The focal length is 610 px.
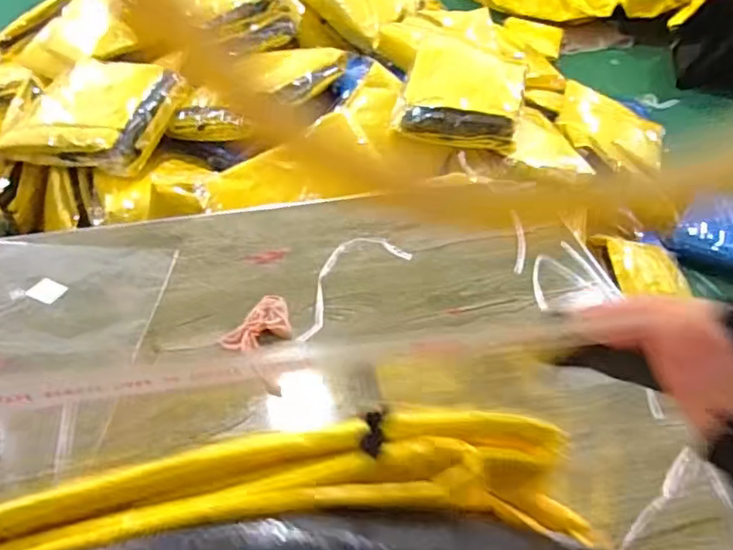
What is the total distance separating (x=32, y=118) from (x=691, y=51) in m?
2.296

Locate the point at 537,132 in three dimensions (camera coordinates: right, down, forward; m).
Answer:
(0.408, -0.339, 1.455)

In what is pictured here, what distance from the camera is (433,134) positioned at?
1184 mm

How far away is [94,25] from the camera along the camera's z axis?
1534mm

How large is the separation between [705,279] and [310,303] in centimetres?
130.4

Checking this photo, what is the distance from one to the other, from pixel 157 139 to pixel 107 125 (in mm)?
94

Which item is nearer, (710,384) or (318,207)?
(710,384)

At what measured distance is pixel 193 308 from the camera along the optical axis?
0.731 metres

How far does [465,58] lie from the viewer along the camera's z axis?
48.19 inches

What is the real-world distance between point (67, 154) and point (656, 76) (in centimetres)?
225.0

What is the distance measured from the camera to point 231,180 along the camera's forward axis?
106.5 centimetres

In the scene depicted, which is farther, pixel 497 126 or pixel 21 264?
pixel 497 126

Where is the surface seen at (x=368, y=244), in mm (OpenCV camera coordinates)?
(4, -41, 826)

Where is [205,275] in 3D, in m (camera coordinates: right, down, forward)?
(-0.203, 0.001, 0.777)

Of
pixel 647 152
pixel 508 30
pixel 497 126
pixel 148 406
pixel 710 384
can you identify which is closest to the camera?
pixel 710 384

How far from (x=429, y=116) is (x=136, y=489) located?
1034 mm

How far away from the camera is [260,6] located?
4.529 ft

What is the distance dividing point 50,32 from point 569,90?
142.4 cm

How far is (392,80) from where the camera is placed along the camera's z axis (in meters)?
1.315

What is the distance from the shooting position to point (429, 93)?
1.193m

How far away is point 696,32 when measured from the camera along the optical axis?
2342 millimetres

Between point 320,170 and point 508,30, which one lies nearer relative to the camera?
point 320,170

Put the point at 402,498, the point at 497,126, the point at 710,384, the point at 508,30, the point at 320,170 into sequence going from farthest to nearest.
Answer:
the point at 508,30 > the point at 497,126 > the point at 320,170 > the point at 402,498 > the point at 710,384
